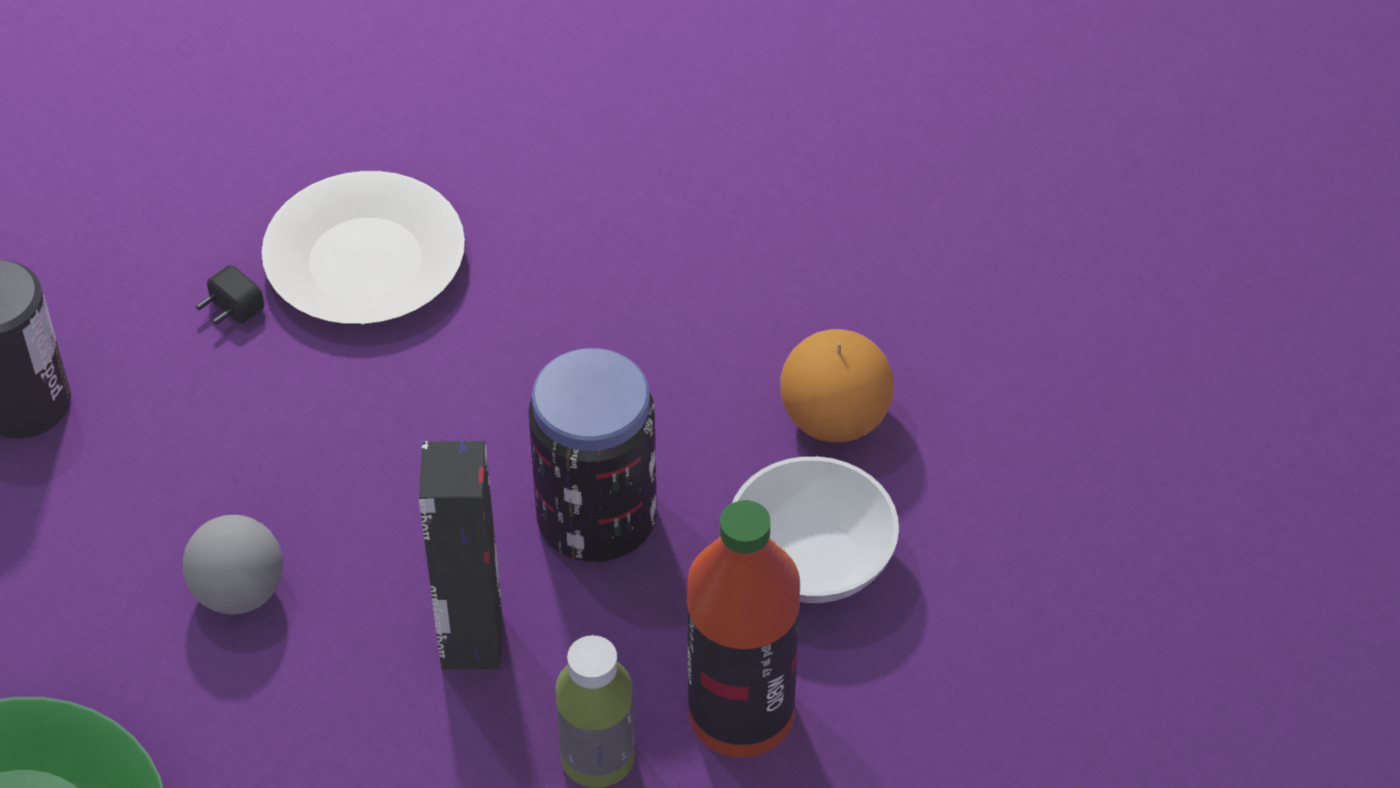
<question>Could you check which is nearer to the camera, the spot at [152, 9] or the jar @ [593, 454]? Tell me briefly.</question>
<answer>The jar @ [593, 454] is closest.</answer>
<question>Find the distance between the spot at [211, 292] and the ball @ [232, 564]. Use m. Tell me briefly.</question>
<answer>Roughly 0.3 metres.</answer>
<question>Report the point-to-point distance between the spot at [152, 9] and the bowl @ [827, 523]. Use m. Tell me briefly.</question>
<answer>Around 0.7 metres.</answer>
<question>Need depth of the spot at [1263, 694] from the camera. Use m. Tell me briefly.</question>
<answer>The spot at [1263, 694] sits about 1.9 metres away.</answer>
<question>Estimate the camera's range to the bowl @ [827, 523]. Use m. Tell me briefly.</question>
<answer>Maybe 1.9 metres.</answer>
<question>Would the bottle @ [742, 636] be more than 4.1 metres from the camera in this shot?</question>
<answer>No</answer>
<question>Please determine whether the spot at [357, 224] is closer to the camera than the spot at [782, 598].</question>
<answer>No</answer>
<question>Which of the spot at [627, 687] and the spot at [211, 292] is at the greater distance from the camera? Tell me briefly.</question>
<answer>The spot at [211, 292] is the more distant one.</answer>
